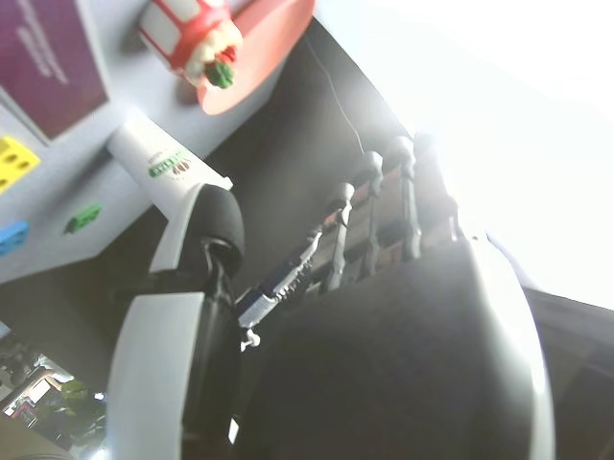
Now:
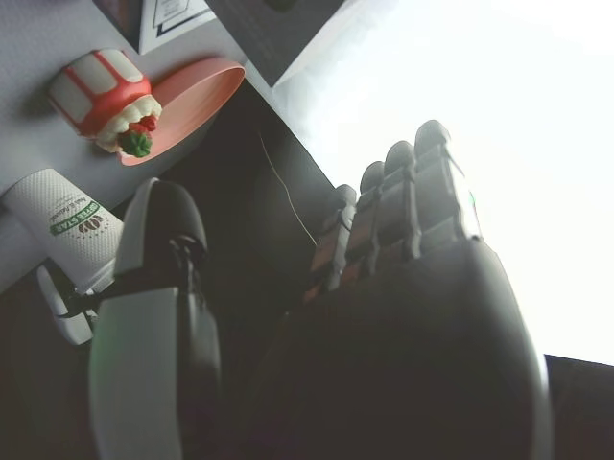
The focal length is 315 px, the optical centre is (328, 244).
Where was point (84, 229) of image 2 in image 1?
[177, 171]
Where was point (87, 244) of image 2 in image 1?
[180, 185]
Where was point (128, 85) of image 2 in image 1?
[210, 10]
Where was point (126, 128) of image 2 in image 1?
[211, 57]
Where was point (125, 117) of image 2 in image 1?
[209, 44]
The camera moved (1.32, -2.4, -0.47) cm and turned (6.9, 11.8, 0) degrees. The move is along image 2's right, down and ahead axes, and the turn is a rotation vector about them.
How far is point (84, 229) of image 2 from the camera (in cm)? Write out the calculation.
Match in image 1: (177, 171)
Lens distortion: small
Without the rotation = (177, 171) rotated by (-6.9, -11.8, 0) degrees = (92, 203)
Disparity in y = 203 - 229 = -26 px
Pixels from centre = 203 - 244 = -41 px
Depth = (focal length · move down - pixels from centre · move ahead) / disparity = (315 · (-2.4) - (-41) · (-0.47)) / (-26) = (-756 - 19.27) / (-26) = -775.27 / (-26) = 29.8 cm
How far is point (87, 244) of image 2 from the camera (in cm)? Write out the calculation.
Match in image 1: (180, 185)
Lens distortion: small
Without the rotation = (180, 185) rotated by (-6.9, -11.8, 0) degrees = (94, 219)
Disparity in y = 219 - 244 = -25 px
Pixels from centre = 219 - 244 = -25 px
Depth = (focal length · move down - pixels from centre · move ahead) / disparity = (315 · (-2.4) - (-25) · (-0.47)) / (-25) = (-756 - 11.75) / (-25) = -767.75 / (-25) = 30.7 cm
